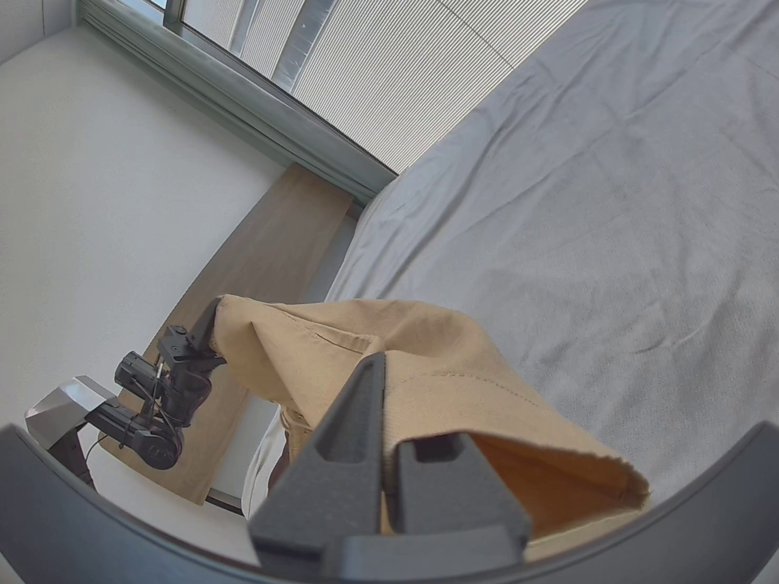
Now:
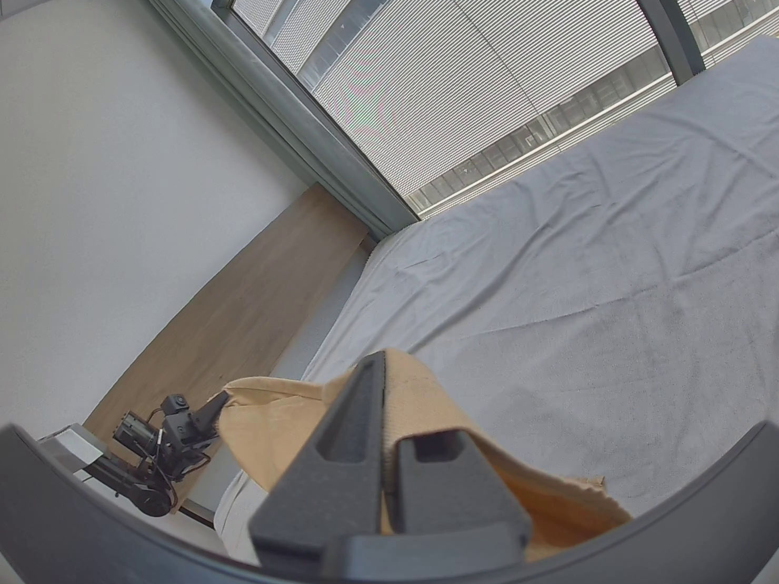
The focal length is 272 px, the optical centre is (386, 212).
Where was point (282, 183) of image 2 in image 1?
[260, 170]
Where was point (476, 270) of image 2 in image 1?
[445, 191]
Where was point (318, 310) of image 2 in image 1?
[314, 279]
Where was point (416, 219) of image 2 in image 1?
[395, 176]
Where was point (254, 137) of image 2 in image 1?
[227, 134]
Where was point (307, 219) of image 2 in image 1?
[289, 197]
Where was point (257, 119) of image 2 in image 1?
[226, 115]
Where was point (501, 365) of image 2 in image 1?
[472, 257]
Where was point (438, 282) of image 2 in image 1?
[414, 215]
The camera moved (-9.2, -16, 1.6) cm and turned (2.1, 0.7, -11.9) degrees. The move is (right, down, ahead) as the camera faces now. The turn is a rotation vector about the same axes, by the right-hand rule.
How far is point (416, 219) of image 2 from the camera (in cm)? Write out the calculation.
Match in image 1: (395, 176)
Lens distortion: small
Corrected for the turn = (395, 176) rotated by (-2.1, -0.7, 11.9) degrees = (398, 188)
Parallax in y = 188 − 219 = -31 px
Pixels from centre = 188 − 212 = -24 px
Depth = (focal length × move down − pixels from centre × move ahead) / parallax = (272 × (-16) − (-24) × 1.6) / (-31) = (-4352 − (-38.4)) / (-31) = -4313.6 / (-31) = 139.1 cm
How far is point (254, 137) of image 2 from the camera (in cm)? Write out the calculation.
Match in image 1: (227, 134)
Lens distortion: too large to triangulate
Depth ≈ 138.0 cm
